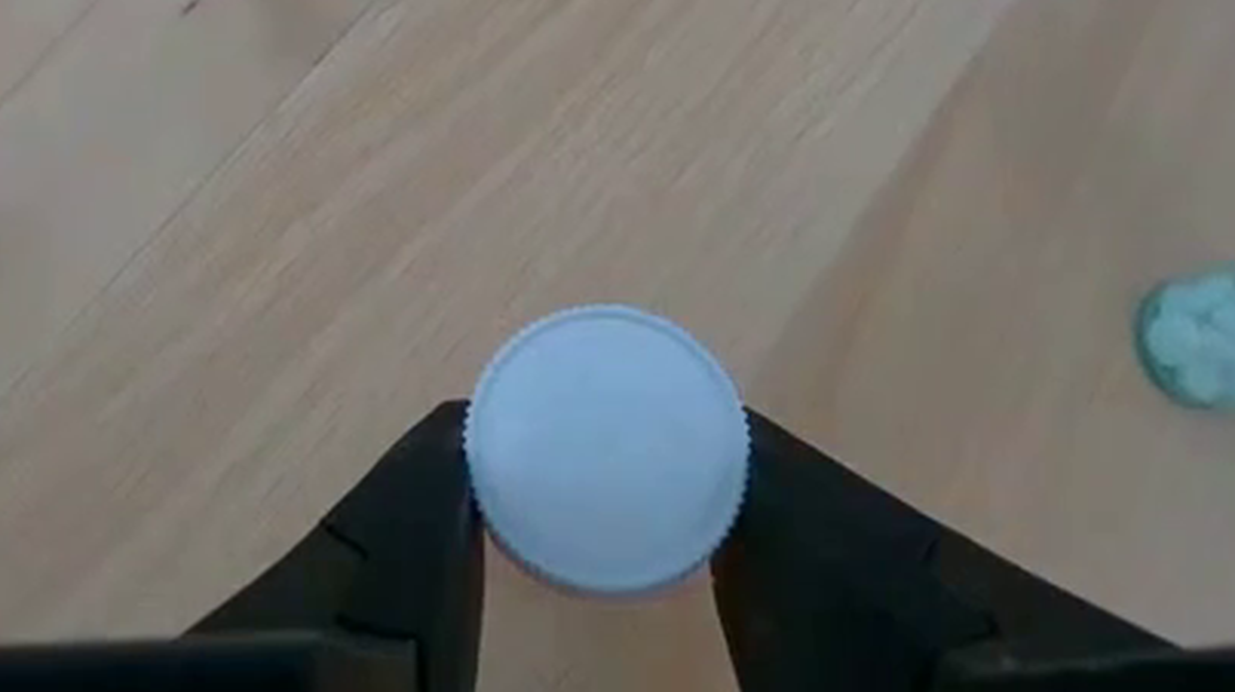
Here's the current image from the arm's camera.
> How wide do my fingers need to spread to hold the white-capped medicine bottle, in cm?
~2.6 cm.
